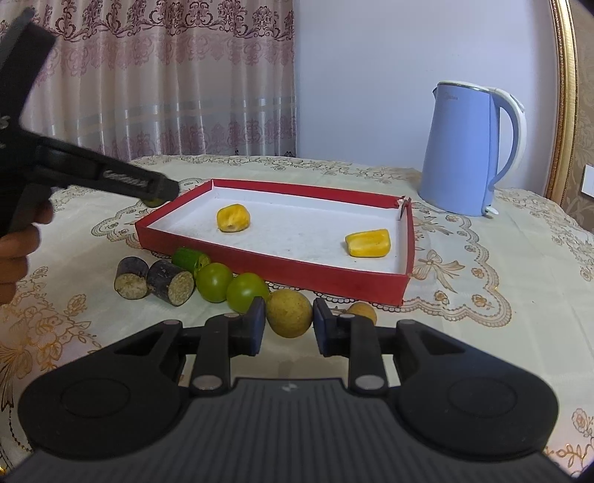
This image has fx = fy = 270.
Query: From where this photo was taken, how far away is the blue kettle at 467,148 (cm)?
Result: Approximately 37.8 centimetres.
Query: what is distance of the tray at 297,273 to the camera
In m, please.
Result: Maybe 0.246 metres.
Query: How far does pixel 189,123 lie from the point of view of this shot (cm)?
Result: It's about 109.0 centimetres away.
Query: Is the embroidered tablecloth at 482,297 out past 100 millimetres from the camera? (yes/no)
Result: Yes
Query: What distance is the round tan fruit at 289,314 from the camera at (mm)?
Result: I'd say 131 millimetres.
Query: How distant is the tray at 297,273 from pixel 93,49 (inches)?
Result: I get 42.9 inches.
